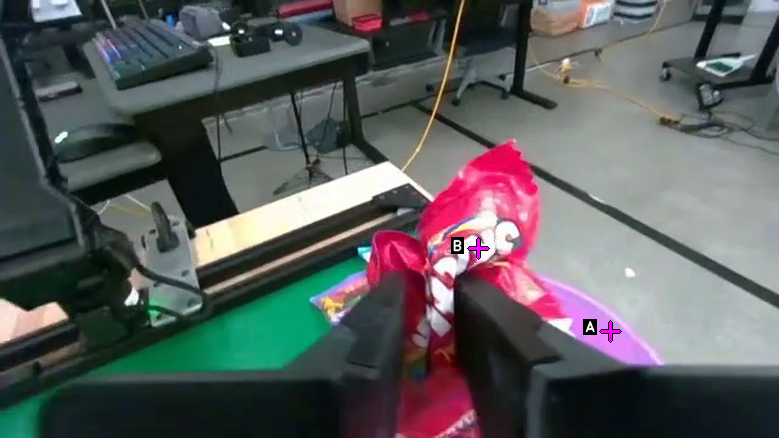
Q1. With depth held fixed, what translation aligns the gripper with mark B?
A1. 1.0 centimeters to the right; 1.4 centimeters up

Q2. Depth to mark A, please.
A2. About 22.6 centimeters

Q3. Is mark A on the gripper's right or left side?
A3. Right

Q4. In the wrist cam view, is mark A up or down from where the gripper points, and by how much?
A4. 8.3 centimeters down

